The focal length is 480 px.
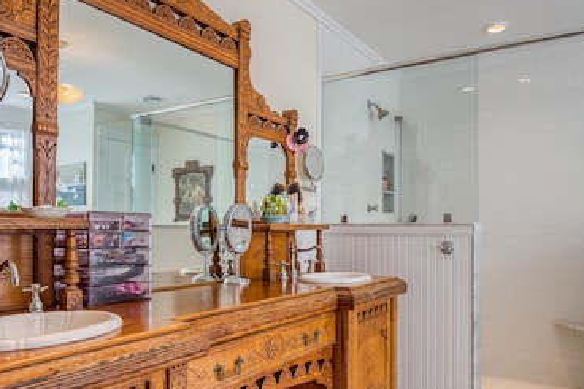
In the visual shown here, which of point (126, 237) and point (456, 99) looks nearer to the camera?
point (126, 237)

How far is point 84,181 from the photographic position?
5.36 ft

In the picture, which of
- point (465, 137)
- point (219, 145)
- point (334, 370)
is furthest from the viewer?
point (465, 137)

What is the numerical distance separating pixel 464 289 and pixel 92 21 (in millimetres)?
2028

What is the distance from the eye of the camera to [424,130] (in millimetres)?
3155

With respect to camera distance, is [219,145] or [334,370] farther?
[219,145]

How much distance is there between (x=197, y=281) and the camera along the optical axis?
2048mm

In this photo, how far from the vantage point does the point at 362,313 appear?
6.56 ft

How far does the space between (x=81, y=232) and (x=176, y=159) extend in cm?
66

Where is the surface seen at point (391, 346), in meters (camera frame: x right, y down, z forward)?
(0.47, 0.72, 2.23)

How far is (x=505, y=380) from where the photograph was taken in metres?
3.43

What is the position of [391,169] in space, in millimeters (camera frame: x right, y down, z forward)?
(671, -167, 3251)

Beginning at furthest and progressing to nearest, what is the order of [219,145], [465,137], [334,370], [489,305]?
[489,305]
[465,137]
[219,145]
[334,370]

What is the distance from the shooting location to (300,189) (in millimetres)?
2895

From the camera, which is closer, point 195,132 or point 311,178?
point 195,132

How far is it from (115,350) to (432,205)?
2.36 meters

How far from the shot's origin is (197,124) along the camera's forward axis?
2.18m

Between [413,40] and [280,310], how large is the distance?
2690 mm

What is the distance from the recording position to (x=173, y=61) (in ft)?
6.68

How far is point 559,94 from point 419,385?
231 centimetres

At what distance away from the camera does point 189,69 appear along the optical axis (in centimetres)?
212

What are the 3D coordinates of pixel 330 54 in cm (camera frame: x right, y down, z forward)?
(27, -94, 329)

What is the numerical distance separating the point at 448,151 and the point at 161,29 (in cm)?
186
